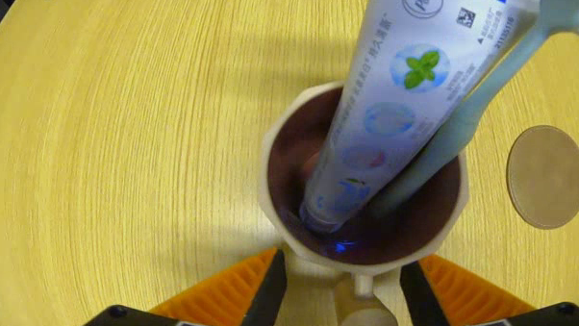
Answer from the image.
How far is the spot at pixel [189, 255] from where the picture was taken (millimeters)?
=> 221 mm
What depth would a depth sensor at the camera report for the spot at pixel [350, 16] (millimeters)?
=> 250 mm
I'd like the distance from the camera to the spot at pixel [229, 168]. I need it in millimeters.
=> 232 mm
